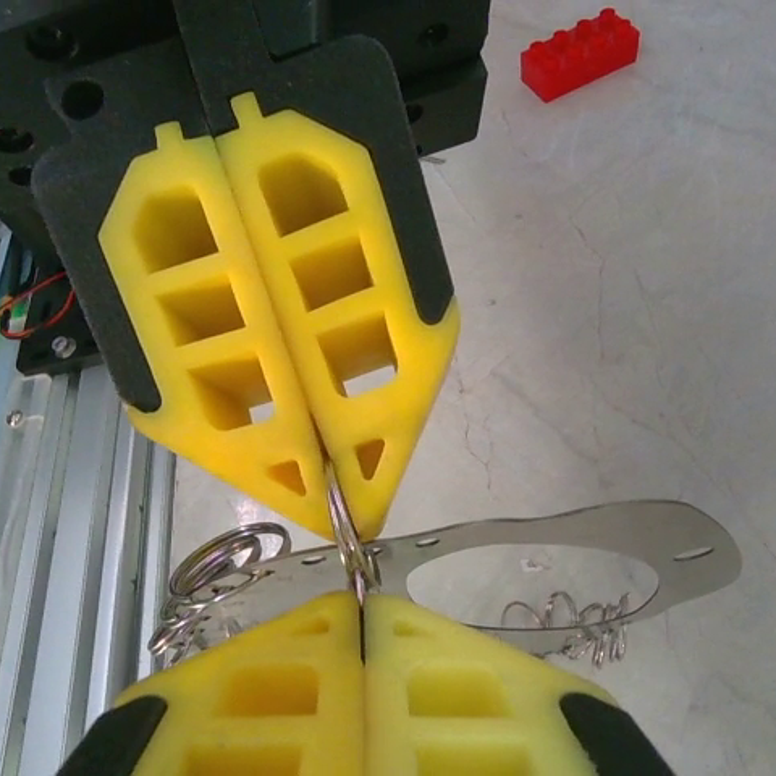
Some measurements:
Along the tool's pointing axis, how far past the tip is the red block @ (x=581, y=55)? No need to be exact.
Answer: It's 36 cm.
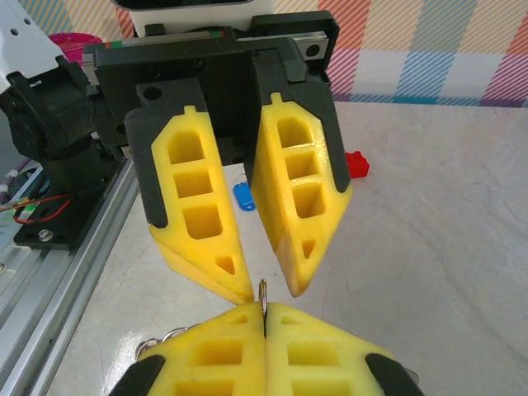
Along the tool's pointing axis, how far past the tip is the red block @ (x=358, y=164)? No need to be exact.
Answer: It's 34 cm.
